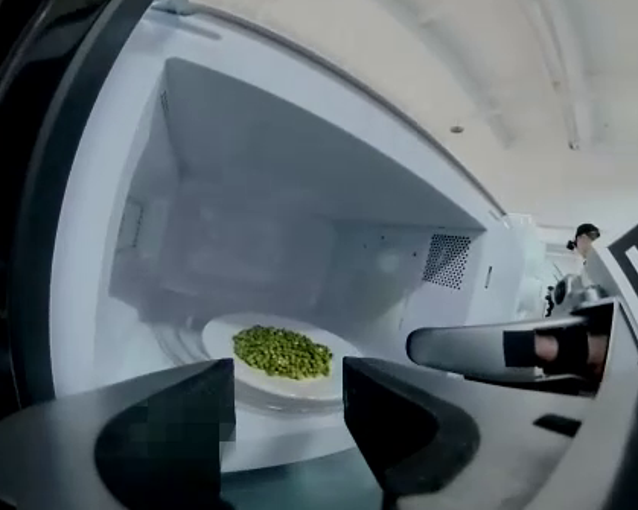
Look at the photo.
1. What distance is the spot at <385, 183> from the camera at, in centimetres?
17.3 centimetres
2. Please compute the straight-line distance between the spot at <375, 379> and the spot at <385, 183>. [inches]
5.6 inches
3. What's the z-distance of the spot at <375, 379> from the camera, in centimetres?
7.4 centimetres
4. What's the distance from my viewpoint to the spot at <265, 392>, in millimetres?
132 millimetres
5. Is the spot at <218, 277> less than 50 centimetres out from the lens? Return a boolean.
true
